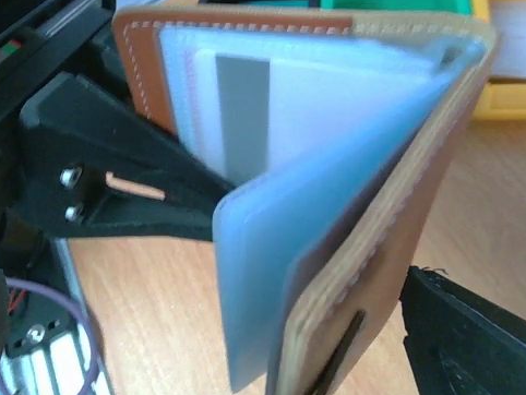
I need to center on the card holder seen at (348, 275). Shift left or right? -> Confirmed: right.
